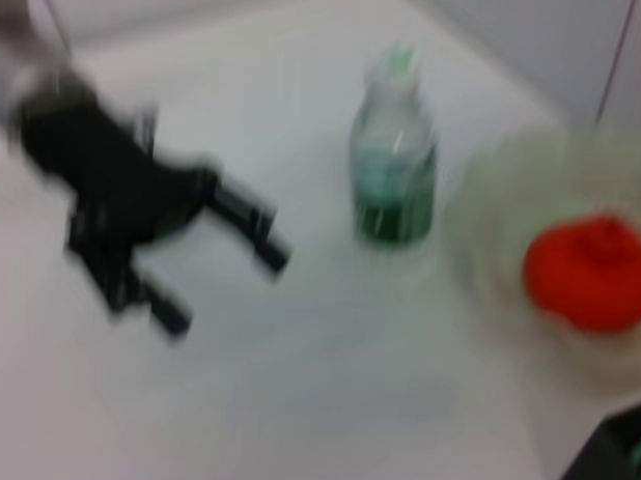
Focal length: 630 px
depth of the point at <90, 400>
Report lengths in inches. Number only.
17.3
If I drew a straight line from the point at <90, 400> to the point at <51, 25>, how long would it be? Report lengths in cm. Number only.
46.9
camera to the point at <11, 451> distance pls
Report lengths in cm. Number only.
41.7
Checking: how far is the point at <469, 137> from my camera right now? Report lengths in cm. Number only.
61.6
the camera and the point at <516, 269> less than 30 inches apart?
yes
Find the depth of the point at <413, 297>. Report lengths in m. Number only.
0.480
